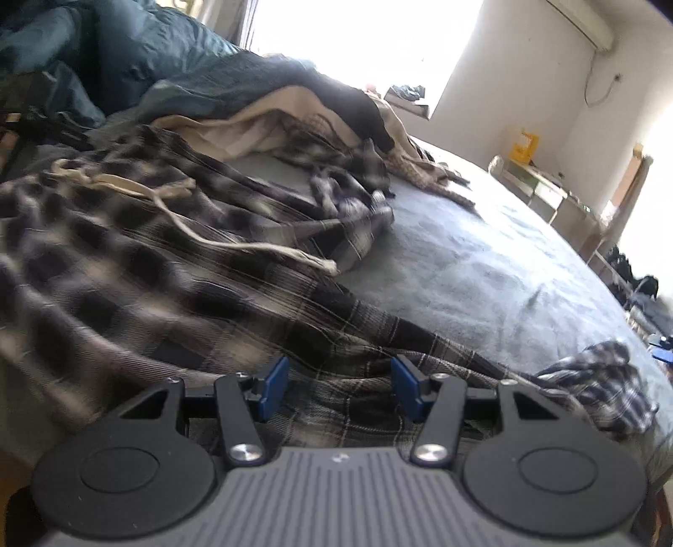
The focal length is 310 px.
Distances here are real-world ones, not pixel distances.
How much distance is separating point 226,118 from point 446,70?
227.8 centimetres

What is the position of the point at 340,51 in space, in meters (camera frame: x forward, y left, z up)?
(2.230, 0.003, 2.111)

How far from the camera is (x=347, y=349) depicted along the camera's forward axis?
20.2 centimetres

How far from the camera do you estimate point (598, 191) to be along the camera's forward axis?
1.652 meters

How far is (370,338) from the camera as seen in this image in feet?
0.694

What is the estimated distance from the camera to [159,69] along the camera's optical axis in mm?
526

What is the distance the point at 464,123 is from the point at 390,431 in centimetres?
253.9

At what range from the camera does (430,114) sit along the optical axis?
2.105m

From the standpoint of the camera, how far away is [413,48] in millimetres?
2167

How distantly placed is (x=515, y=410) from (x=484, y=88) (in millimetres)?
2659

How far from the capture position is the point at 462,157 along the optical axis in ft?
7.355

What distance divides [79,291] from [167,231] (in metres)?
0.091

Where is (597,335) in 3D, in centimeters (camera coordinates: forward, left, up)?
(40.5, -44.3, -8.3)

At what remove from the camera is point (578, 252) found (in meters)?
1.702

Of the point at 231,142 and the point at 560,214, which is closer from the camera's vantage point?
the point at 231,142

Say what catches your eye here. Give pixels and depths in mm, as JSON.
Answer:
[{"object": "desk", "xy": [547, 189], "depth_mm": 1732}, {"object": "dark plaid garment", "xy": [177, 286], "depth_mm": 184}, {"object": "grey bed", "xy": [484, 269], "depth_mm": 413}, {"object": "cream drawstring", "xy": [236, 246], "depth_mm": 218}, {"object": "teal duvet", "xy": [126, 63], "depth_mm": 427}]

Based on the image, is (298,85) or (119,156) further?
(298,85)

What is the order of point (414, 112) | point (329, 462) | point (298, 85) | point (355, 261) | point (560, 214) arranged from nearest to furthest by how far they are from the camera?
1. point (329, 462)
2. point (355, 261)
3. point (298, 85)
4. point (560, 214)
5. point (414, 112)
